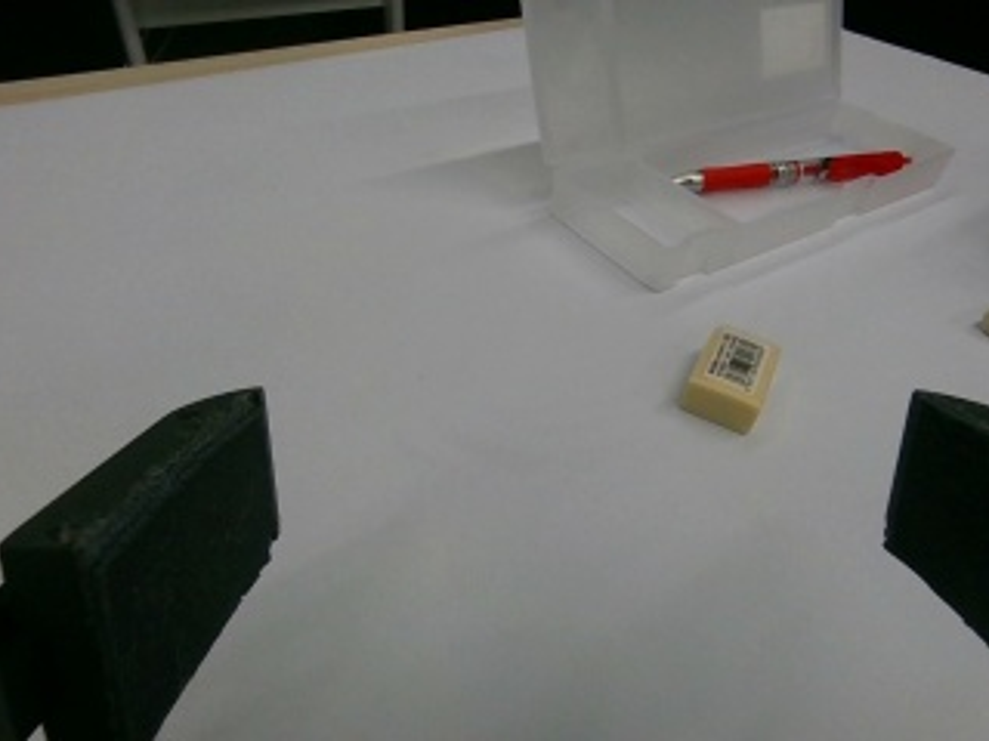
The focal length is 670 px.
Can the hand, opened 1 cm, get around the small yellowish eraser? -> No.
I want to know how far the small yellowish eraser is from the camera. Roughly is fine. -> 20 cm.
